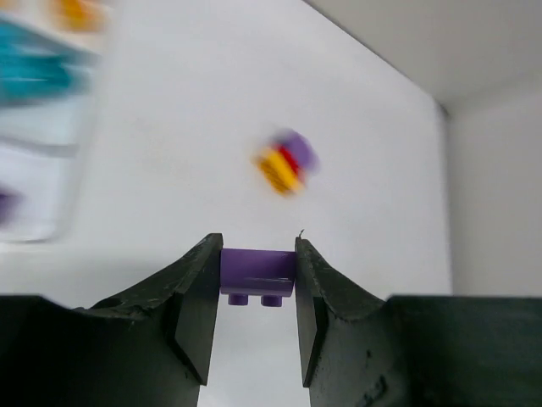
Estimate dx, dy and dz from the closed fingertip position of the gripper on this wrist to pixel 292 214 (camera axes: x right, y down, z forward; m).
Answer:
(0.039, -0.004, 0.353)

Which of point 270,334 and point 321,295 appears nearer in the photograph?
point 321,295

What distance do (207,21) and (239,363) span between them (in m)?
0.456

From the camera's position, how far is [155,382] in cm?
6.8

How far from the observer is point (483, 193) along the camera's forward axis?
76.8cm

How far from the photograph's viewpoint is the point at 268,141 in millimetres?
496

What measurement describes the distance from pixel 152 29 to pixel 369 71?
473 mm

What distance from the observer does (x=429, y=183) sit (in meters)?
0.803

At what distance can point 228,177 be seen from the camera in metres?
0.441

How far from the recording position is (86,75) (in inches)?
13.70

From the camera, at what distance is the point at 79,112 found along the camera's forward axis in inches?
13.31

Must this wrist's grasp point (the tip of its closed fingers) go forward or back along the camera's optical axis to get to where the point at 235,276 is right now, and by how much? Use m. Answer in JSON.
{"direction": "back", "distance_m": 0.019}

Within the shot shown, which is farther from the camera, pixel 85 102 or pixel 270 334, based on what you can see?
pixel 270 334

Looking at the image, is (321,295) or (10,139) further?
(10,139)

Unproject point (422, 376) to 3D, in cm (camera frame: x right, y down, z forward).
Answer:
(1.4, 1.6, 3.1)

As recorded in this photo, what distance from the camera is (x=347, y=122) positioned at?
2.064 feet

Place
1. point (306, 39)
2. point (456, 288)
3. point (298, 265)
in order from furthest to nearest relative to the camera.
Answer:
point (456, 288), point (306, 39), point (298, 265)

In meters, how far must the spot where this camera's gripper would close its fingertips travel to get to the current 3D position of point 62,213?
0.255

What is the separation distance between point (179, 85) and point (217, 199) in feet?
0.496

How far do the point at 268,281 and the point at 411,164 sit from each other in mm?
714

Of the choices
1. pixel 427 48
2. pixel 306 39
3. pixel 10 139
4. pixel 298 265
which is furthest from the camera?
pixel 427 48

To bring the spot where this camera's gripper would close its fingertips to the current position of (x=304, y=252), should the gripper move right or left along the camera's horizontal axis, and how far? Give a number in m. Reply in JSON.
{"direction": "right", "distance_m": 0.018}

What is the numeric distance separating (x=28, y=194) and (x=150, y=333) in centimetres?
31.2

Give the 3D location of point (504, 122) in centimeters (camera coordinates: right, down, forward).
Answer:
(53.2, -19.2, 75.0)

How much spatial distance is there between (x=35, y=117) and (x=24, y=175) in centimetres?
5.7

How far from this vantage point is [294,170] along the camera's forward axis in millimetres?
460

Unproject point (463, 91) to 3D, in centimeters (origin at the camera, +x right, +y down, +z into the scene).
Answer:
(48.6, -28.9, 83.1)
